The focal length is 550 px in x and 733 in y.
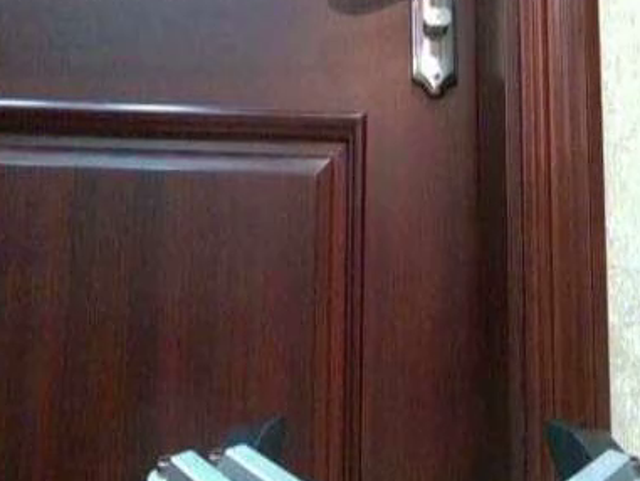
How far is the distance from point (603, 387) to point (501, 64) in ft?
0.740

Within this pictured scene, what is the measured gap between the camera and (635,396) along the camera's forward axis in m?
0.418

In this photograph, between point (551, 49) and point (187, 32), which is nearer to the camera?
point (551, 49)

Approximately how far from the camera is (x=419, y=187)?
54.1 centimetres

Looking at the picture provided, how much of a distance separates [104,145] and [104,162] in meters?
0.012

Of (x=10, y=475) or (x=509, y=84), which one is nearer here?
(x=509, y=84)

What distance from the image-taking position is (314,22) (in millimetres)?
562

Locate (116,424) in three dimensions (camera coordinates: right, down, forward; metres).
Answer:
(-0.187, 0.128, 0.534)

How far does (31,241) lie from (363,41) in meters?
0.351

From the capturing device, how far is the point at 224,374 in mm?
534

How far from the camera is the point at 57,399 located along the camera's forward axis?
53.9cm

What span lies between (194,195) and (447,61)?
271mm

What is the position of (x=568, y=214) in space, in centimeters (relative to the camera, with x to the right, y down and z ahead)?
(20.1, -1.6, 42.0)

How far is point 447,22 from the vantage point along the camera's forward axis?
21.10 inches

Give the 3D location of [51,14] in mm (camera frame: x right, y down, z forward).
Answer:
(-260, -166, 573)

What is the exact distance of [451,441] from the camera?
1.688ft

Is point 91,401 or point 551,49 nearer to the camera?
point 551,49

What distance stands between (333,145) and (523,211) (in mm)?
197

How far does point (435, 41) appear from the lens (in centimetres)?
54.7

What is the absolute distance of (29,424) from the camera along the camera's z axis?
0.538 meters

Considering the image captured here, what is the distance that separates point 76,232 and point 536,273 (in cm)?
42.5
